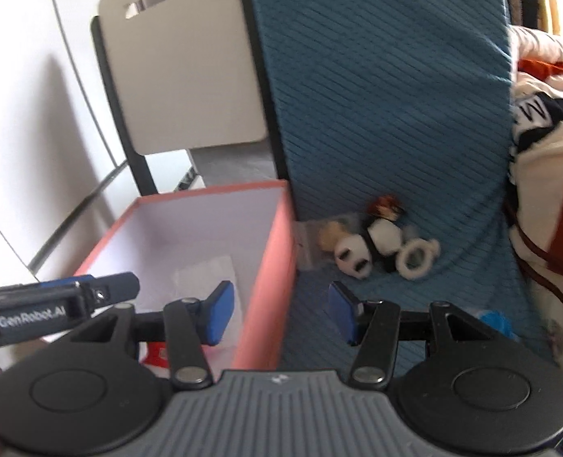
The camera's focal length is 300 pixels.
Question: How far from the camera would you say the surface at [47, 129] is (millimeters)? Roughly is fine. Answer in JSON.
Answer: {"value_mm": 476}

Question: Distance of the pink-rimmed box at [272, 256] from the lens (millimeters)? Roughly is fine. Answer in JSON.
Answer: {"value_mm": 368}

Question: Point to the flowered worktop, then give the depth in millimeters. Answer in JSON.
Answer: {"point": null, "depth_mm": null}

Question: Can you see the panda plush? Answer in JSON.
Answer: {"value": true}

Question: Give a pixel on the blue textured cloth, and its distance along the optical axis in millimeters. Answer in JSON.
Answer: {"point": [378, 105], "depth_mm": 374}

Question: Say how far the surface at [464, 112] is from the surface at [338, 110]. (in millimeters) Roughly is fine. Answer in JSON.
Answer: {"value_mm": 186}

